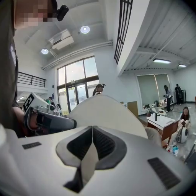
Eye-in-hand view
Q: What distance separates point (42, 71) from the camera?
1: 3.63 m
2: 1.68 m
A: 1: 3.63 m
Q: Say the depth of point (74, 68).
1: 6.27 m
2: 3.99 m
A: 2: 3.99 m
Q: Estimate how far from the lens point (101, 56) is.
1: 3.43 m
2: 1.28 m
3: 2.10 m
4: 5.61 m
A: 1: 3.43 m
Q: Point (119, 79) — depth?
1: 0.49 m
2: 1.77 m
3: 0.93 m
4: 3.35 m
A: 4: 3.35 m
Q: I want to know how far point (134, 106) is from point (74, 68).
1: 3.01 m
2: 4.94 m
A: 2: 4.94 m
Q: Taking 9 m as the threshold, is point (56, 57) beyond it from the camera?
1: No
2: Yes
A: 1: No
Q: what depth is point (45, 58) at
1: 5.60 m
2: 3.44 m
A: 2: 3.44 m
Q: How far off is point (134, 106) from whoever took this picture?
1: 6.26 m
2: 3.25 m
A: 2: 3.25 m
